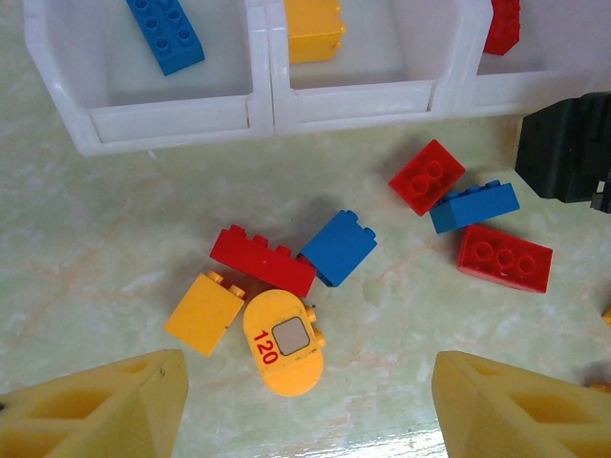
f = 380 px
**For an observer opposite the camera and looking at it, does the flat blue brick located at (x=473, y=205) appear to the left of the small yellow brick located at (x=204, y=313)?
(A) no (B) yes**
B

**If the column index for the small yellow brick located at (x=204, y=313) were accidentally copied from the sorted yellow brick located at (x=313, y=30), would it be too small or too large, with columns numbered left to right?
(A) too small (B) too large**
B

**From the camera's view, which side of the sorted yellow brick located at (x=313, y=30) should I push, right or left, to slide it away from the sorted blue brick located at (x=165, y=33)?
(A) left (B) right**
A

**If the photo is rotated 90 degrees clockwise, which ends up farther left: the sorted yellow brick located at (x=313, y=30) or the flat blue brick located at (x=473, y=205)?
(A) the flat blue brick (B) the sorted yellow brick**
A

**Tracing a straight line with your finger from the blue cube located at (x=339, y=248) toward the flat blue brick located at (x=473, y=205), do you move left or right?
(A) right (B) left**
A

